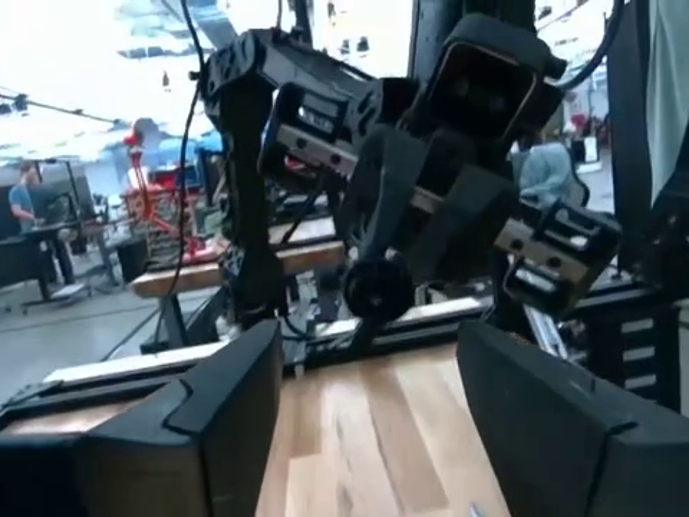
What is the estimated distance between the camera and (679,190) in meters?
0.636

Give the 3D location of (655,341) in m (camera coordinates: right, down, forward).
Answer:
(0.439, 0.117, 0.661)

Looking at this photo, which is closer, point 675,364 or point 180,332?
point 675,364

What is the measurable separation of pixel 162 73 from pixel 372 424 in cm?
538.2

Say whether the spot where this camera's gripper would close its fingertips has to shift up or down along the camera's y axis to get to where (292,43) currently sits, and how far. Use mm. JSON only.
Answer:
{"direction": "up", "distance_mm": 247}

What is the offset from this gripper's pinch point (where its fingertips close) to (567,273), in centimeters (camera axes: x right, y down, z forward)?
(9.9, -1.3, 11.5)

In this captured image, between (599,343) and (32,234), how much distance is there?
5.853 m

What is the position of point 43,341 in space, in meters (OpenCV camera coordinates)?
(-2.685, 0.737, 4.051)

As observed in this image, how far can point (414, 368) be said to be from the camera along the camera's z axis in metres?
0.600

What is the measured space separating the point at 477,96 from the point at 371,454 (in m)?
0.341

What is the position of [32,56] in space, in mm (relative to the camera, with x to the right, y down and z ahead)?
(-2988, -1929, 4352)

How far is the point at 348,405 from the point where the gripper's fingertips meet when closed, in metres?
0.453

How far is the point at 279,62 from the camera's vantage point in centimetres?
48.9

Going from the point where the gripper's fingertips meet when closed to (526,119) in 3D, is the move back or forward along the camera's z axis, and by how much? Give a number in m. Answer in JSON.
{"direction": "forward", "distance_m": 0.110}

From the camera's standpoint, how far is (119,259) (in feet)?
17.909

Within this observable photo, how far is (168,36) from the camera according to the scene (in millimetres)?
4690

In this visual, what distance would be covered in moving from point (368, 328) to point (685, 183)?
47.3cm

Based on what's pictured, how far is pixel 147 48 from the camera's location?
469.0 centimetres

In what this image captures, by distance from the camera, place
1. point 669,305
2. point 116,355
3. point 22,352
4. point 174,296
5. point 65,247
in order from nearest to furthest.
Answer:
point 669,305 < point 174,296 < point 116,355 < point 22,352 < point 65,247

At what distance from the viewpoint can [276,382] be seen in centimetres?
10.1

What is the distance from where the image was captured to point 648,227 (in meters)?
0.663

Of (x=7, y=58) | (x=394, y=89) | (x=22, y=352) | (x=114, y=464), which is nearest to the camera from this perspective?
(x=114, y=464)

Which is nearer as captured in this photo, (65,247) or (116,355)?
(116,355)

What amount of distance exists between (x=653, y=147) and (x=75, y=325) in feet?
15.918

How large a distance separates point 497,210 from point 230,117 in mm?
447

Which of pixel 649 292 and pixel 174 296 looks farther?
pixel 174 296

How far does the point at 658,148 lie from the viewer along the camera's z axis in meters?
2.567
